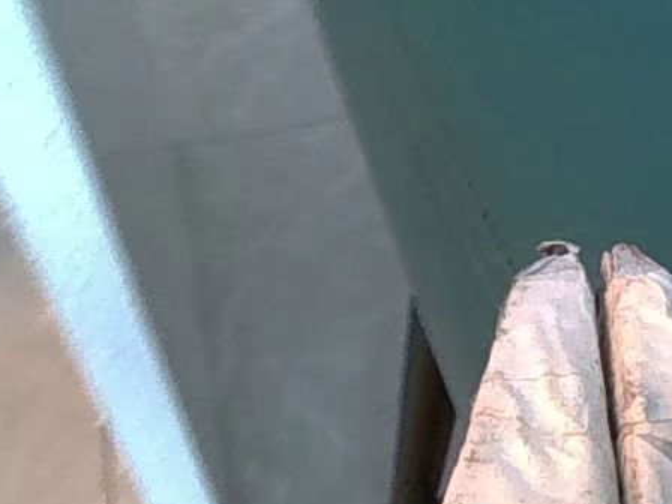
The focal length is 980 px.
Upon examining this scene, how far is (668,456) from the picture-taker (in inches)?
3.51

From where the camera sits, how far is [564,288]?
11.7cm

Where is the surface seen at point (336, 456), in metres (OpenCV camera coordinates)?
(0.004, 0.188, 0.895)

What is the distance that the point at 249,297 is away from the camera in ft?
3.434

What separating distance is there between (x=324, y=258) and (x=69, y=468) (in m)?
0.337

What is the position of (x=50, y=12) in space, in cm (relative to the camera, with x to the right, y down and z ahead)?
(-11.5, -9.8, 44.0)

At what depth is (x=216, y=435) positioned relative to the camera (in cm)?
93.2

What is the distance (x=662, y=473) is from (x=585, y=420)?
0.011 meters

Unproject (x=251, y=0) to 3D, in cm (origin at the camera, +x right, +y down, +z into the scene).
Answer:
(-10.9, -35.4, 145.8)

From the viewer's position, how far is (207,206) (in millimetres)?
1150

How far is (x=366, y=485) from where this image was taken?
2.859 feet

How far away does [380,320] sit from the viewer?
1.007m

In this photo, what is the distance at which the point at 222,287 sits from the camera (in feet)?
3.478

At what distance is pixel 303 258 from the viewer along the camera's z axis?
1080 millimetres
